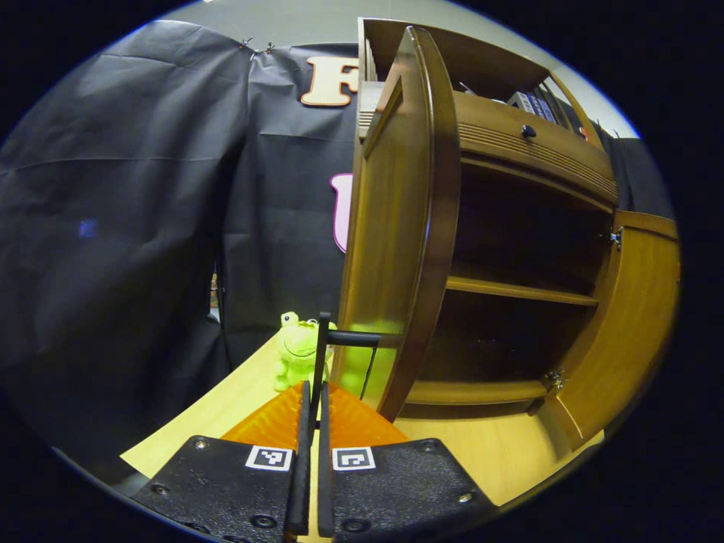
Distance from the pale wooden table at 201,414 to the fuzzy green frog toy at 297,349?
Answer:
Around 292 mm.
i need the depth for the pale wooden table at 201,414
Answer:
The camera is 353 mm from the pale wooden table at 201,414.
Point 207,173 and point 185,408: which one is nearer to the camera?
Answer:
Point 207,173, by the look of it.
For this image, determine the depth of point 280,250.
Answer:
Close to 697 mm.
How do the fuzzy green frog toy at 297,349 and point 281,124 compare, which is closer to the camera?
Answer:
Going with the fuzzy green frog toy at 297,349.
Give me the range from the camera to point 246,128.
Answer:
Its depth is about 519 mm.
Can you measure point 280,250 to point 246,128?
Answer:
Around 443 mm, point to point.
